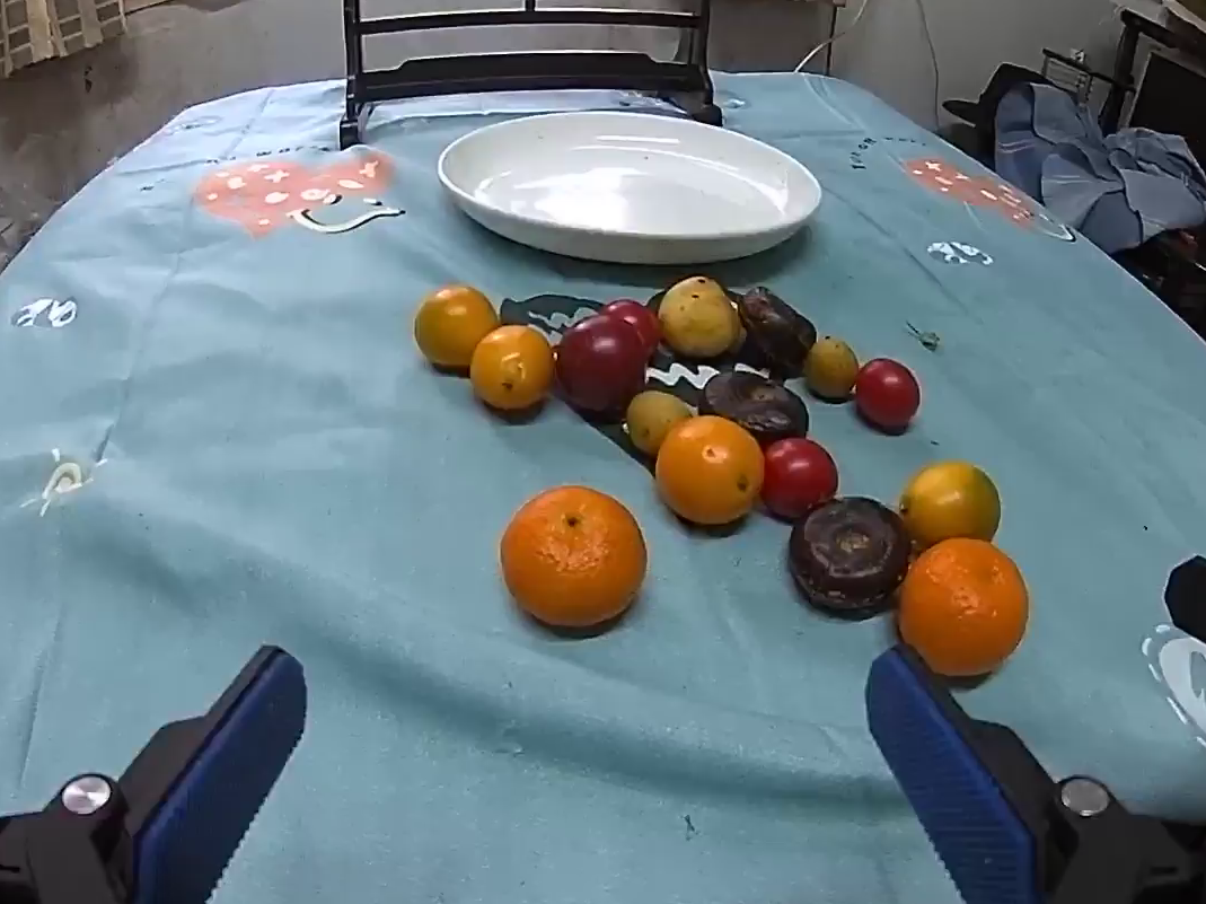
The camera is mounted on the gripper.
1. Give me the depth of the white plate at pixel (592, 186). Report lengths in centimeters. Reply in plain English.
The estimated depth of the white plate at pixel (592, 186) from the camera is 47.3cm.
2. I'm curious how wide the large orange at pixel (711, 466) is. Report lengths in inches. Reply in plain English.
A grasp on the large orange at pixel (711, 466) requires a jaw opening of about 1.5in.
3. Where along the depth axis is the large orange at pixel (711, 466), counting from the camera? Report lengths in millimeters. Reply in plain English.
The depth of the large orange at pixel (711, 466) is 229mm.
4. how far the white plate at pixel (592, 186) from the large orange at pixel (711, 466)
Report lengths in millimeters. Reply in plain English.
The estimated distance from the large orange at pixel (711, 466) to the white plate at pixel (592, 186) is 314mm.
